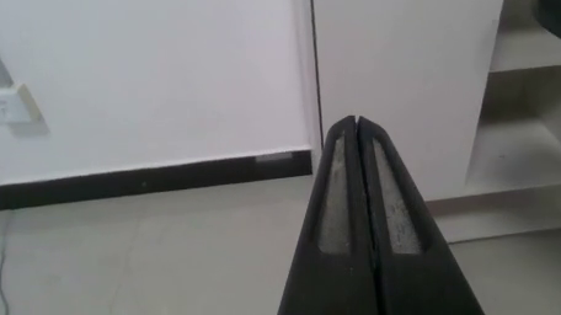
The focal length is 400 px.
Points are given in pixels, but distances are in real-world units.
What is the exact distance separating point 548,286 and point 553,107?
0.364 meters

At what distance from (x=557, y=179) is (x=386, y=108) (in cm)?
40.8

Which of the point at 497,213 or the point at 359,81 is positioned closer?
the point at 359,81

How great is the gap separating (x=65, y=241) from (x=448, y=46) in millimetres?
872

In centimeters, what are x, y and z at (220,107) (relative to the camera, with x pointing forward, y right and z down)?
(89.1, -13.0, -11.0)

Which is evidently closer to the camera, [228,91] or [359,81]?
[359,81]

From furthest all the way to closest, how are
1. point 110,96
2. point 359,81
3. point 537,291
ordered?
1. point 110,96
2. point 537,291
3. point 359,81

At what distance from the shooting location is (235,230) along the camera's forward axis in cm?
88.9

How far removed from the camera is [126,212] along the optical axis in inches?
37.84

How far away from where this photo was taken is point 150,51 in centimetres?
81.8

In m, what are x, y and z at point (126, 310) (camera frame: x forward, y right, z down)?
(0.785, -0.289, 0.288)

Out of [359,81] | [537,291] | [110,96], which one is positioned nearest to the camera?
[359,81]

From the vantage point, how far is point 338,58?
0.548 m

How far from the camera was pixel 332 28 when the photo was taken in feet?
1.716

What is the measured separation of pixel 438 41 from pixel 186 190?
679mm

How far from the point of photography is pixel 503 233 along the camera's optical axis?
80.0 cm

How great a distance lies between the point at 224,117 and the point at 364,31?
453 mm

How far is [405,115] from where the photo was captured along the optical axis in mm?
609

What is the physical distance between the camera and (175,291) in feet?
2.633

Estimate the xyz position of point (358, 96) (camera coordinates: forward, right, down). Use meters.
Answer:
(0.585, 0.117, -0.091)

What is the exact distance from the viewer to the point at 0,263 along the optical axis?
0.899 metres

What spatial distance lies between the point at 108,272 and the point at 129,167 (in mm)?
239

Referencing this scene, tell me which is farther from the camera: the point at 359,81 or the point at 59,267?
the point at 59,267
